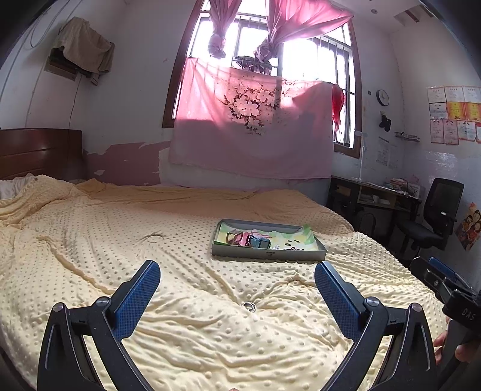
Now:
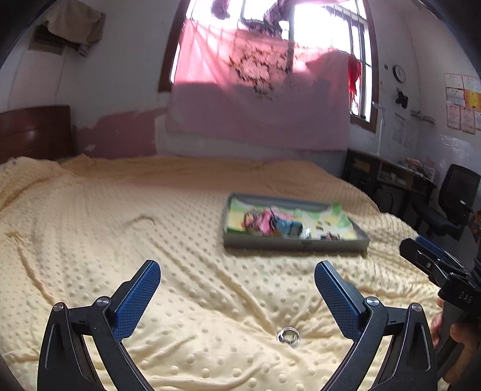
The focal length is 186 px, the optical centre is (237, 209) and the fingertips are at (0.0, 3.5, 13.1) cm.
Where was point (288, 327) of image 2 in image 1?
[248, 301]
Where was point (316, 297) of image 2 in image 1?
[269, 285]
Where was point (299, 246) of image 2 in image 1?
[265, 255]
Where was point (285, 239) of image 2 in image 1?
[254, 249]
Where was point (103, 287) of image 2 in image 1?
[133, 272]
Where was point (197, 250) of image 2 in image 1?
[194, 256]
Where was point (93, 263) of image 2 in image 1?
[123, 259]
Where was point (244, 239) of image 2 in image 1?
[225, 249]
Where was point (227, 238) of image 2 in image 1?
[214, 248]
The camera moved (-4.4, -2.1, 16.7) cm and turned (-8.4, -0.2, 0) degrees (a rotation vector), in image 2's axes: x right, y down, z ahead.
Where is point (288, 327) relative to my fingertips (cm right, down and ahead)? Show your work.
Same point in image 1: (248, 301)
Lens distortion: too large to triangulate
Depth by eye ≈ 20.5 cm
Right of the camera ≈ 6.8 cm
Down from the camera ≈ 15.8 cm
Offset = (right, down, depth) − fingertips = (6.8, 15.8, 20.5) − (0.0, 3.5, 13.1) = (6.8, 12.3, 7.4) cm
Between the fingers? no
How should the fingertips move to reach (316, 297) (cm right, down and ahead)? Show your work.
Same point in image 1: (269, 285)
Lens distortion: too large to triangulate
Depth by eye ≈ 23.5 cm
Right of the camera ≈ 11.6 cm
Down from the camera ≈ 13.1 cm
Offset = (right, down, depth) − fingertips = (11.6, 13.1, 23.5) − (0.0, 3.5, 13.1) = (11.6, 9.6, 10.4) cm
Between the fingers? no
